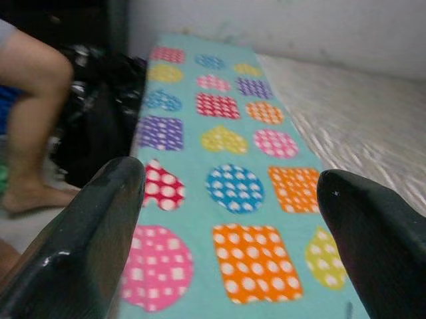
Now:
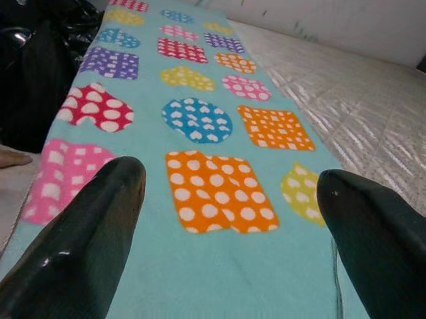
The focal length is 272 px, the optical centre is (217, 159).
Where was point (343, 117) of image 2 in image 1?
[365, 166]
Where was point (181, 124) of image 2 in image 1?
[222, 195]
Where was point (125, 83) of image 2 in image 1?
[174, 154]
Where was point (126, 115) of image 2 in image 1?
[179, 191]
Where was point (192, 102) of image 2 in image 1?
[229, 168]
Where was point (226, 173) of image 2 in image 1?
[260, 244]
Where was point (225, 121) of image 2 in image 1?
[258, 187]
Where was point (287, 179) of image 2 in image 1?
[310, 246]
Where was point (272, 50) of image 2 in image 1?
[299, 88]
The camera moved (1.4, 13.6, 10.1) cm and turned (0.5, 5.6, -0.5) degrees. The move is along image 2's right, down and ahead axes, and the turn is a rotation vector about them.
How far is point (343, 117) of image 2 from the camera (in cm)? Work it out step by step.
In image 1: (365, 166)
Lens distortion: small
With the camera's turn undone = (365, 166) rotated by (-0.5, -5.6, 0.5) degrees = (332, 169)
Parallax in y = 169 - 117 = 52 px
Pixels from centre = 169 - 159 = 10 px
Depth = (focal length * move down - pixels from centre * move ahead) / parallax = (272 * 13.6 - 10 * 10.1) / 52 = (3699.2 - 101) / 52 = 3598.2 / 52 = 69.2 cm
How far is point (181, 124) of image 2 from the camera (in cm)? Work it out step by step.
In image 1: (222, 195)
Lens distortion: small
With the camera's turn undone = (222, 195) rotated by (-0.5, -5.6, 0.5) degrees = (195, 197)
Parallax in y = 197 - 124 = 73 px
Pixels from centre = 197 - 159 = 38 px
Depth = (focal length * move down - pixels from centre * move ahead) / parallax = (272 * 13.6 - 38 * 10.1) / 73 = (3699.2 - 383.8) / 73 = 3315.4 / 73 = 45.4 cm
